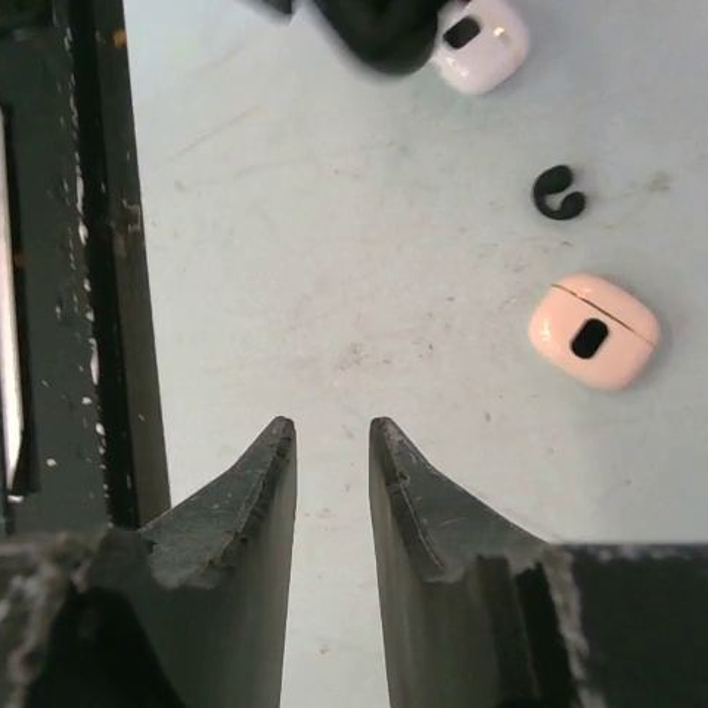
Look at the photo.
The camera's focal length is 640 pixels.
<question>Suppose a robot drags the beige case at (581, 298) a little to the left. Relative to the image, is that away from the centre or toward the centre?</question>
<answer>toward the centre</answer>
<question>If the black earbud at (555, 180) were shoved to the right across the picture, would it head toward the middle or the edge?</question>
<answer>the edge</answer>
